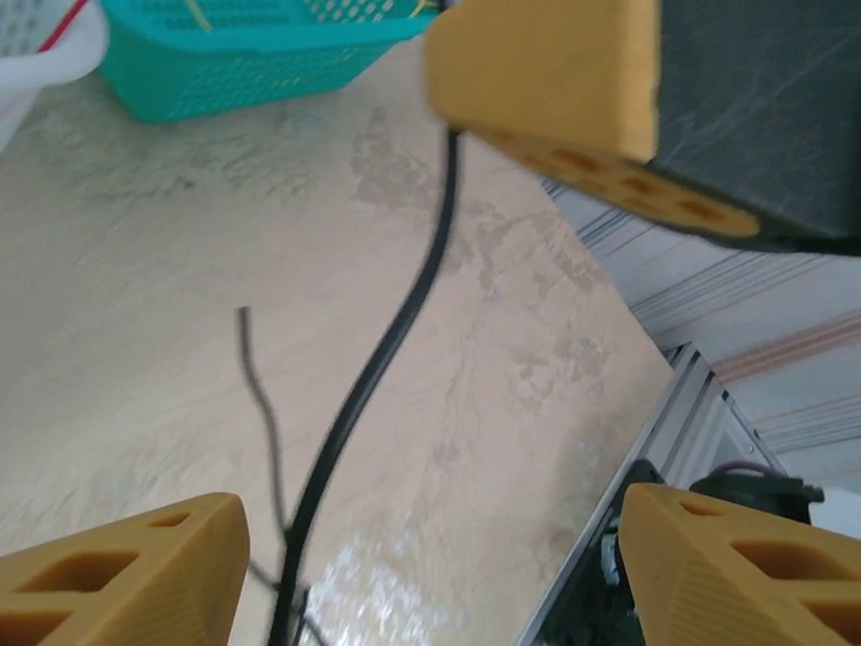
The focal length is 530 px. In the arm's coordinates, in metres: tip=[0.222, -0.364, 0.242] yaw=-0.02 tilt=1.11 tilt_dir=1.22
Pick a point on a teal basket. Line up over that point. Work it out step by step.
Teal basket: at (183, 59)
Spot straight below the gripper: (173, 588)
Error right in the picture ~ -0.074 m
Error up in the picture ~ 0.235 m
Picture right, in the arm's axes = (cos(yaw), sin(yaw)) = (cos(-0.02), sin(-0.02)) = (1.000, -0.020)
Picture up, in the arm's axes = (-sin(yaw), cos(yaw)) = (0.020, 1.000)
Move = error right * picture right + error up * picture up = -0.074 * (1.000, -0.020) + 0.235 * (0.020, 1.000) = (-0.069, 0.236) m
New position = tip + move = (0.222, -0.364) + (-0.069, 0.236) = (0.153, -0.128) m
Distance to move = sqrt((-0.069)**2 + 0.236**2) = 0.246 m
Lined up before moving (within 0.02 m)? 0.246 >= 0.02, so no
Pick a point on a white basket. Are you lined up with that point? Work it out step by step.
White basket: at (22, 73)
Spot straight below the gripper: (173, 588)
Error right in the picture ~ -0.120 m
Error up in the picture ~ 0.170 m
Picture right, in the arm's axes = (cos(yaw), sin(yaw)) = (cos(-0.02), sin(-0.02)) = (1.000, -0.020)
Picture up, in the arm's axes = (-sin(yaw), cos(yaw)) = (0.020, 1.000)
Move = error right * picture right + error up * picture up = -0.120 * (1.000, -0.020) + 0.170 * (0.020, 1.000) = (-0.117, 0.172) m
New position = tip + move = (0.222, -0.364) + (-0.117, 0.172) = (0.105, -0.192) m
Distance to move = sqrt((-0.117)**2 + 0.172**2) = 0.208 m
Lined up (within 0.02 m)? 0.208 >= 0.02, so no
